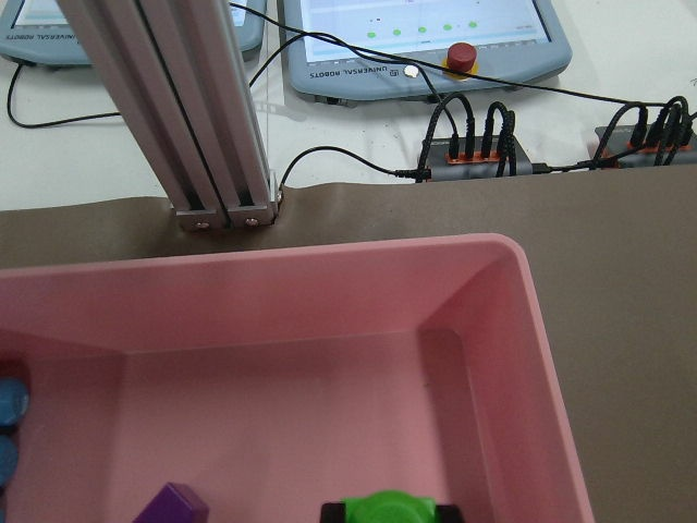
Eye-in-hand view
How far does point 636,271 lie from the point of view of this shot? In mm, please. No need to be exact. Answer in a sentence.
From the viewpoint of this photo, point 636,271 is 337 mm away.
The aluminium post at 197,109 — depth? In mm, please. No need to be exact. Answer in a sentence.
The scene depth at the aluminium post at 197,109 is 250 mm.
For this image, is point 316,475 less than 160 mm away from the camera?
no
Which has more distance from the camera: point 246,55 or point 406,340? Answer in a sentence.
Of the pair point 406,340 and point 246,55, the one farther out is point 246,55.
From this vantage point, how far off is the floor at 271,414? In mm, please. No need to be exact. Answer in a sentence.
The floor at 271,414 lies at roughly 294 mm from the camera.
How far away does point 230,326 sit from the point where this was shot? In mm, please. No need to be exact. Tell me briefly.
Point 230,326 has a depth from the camera of 290 mm.
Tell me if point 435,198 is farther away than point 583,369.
yes
